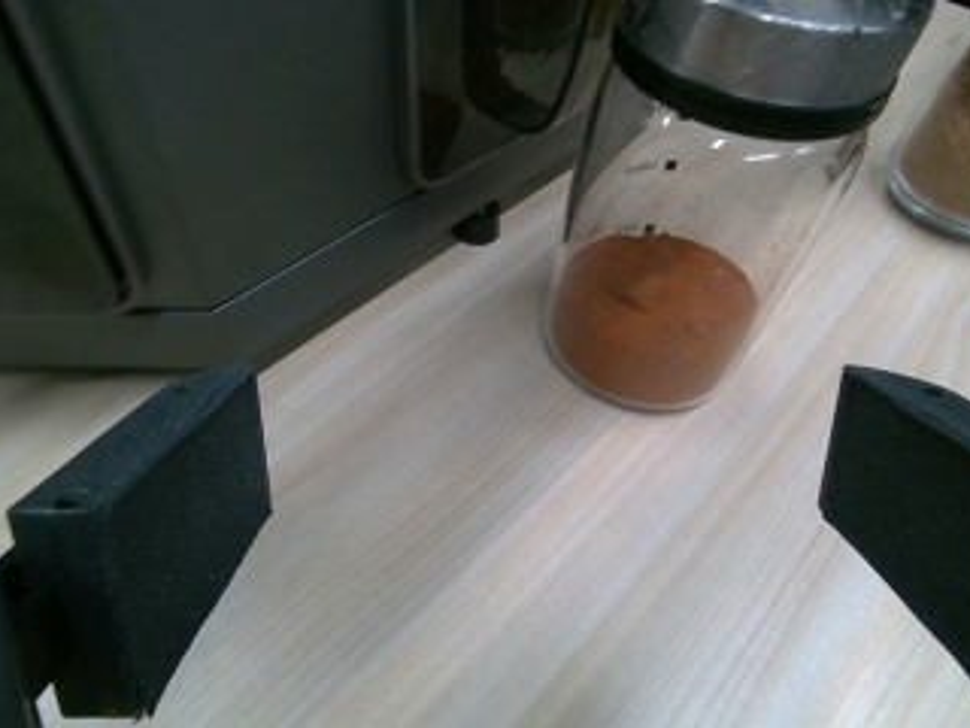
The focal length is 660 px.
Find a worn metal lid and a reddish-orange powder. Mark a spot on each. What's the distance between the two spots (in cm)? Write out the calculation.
Worn metal lid: at (792, 59), depth ≈ 11.2 cm
Reddish-orange powder: at (656, 298), depth ≈ 15.7 cm
Offset across the image ≈ 3.8 cm
Depth offset = 15.7 - 11.2 = 4.5 cm
Total distance = √(offset across the image² + depth offset²) = √(3.8² + 4.5²) = 5.9 cm
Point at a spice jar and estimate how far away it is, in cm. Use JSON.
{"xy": [744, 89], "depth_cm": 11.7}
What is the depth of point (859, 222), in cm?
27.0
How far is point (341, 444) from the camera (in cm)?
18.3
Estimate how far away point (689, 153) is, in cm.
13.0
